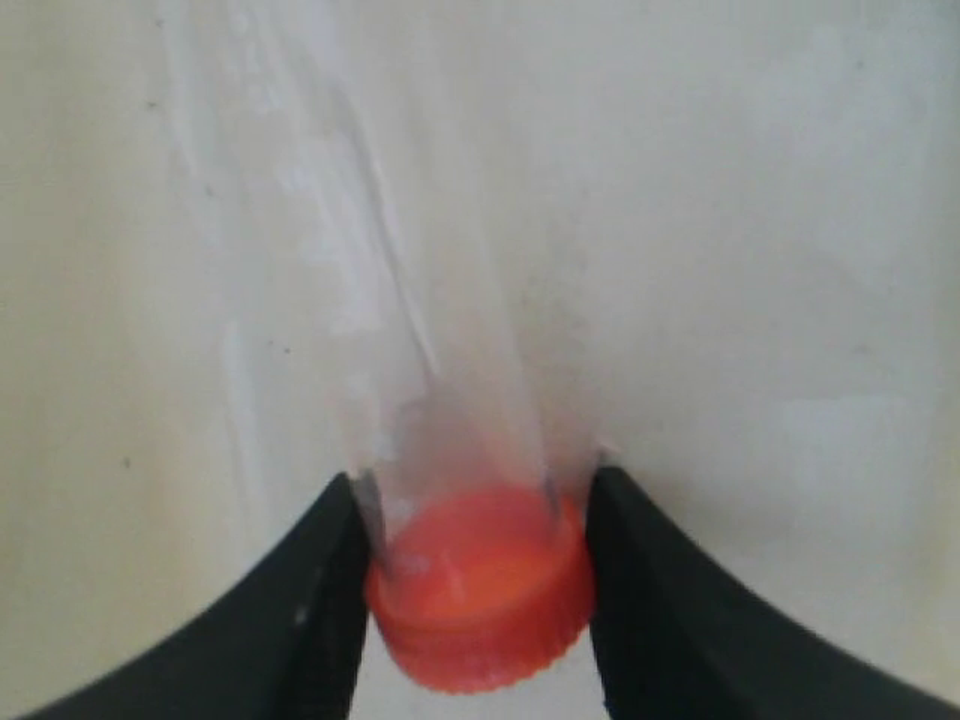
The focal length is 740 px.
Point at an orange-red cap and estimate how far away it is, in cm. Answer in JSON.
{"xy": [482, 599], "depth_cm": 9.5}
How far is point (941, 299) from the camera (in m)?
0.099
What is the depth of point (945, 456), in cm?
10.7
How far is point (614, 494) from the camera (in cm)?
10.6
